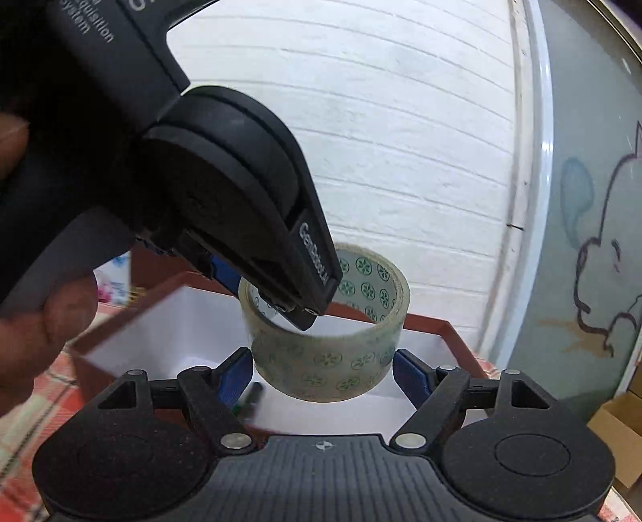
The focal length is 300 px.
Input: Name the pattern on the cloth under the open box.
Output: Plaid
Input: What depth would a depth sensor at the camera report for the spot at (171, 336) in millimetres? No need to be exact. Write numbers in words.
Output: Two hundred seventy-one millimetres.
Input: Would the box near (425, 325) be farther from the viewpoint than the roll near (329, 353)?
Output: Yes.
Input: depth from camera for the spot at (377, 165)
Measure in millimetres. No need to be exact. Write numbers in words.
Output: Four hundred sixty-three millimetres.
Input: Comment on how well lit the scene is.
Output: The scene is brightly lit, with the white wall looking especially bright.
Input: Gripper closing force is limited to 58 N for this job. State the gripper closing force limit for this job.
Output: 58 N
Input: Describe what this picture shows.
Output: A hand-held black device with a gripper is holding a roll of tape over an open box with a white interior, on a plaid cloth near a white brick-patterned wall.
